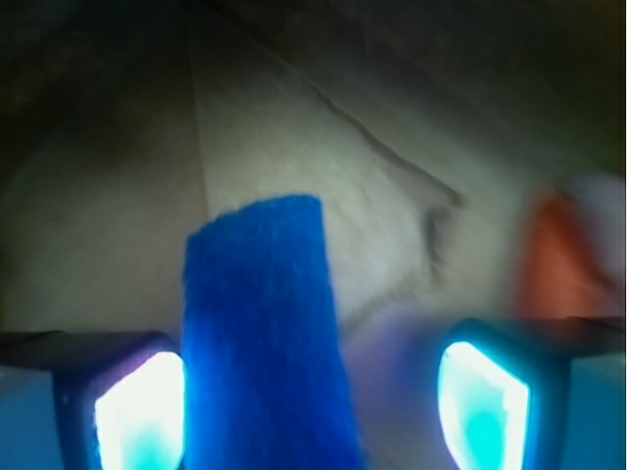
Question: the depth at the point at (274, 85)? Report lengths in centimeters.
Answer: 7.8 centimeters

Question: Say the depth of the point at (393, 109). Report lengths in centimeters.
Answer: 7.8 centimeters

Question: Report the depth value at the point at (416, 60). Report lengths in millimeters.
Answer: 75 millimeters

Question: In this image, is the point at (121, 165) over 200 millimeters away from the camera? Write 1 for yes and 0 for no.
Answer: 0

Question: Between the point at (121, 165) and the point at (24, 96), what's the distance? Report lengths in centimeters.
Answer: 2.8 centimeters

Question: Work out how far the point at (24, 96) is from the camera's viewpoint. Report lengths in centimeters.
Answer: 6.9 centimeters

